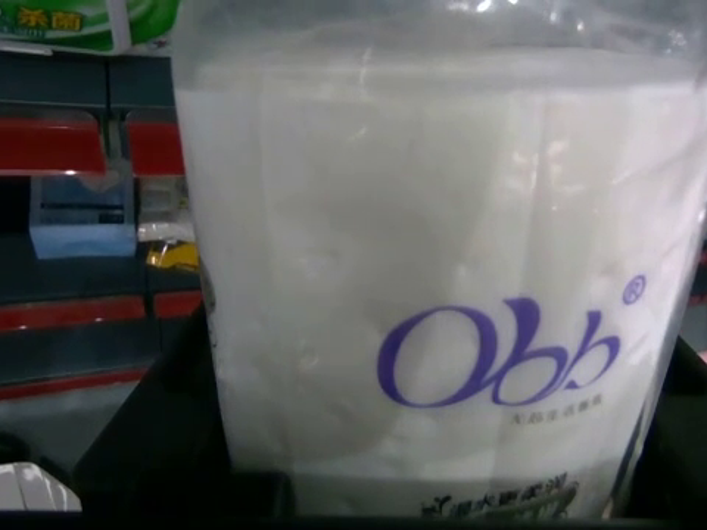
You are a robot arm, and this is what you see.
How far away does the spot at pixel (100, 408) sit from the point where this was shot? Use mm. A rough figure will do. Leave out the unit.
1046

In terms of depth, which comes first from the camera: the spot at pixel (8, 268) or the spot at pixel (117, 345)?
spot at pixel (8, 268)

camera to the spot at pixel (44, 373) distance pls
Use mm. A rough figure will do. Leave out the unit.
957

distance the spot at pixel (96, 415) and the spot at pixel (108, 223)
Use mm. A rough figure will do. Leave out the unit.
581

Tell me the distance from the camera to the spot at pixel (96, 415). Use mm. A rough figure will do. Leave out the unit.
1040

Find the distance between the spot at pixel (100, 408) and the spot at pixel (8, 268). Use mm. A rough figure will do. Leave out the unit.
517

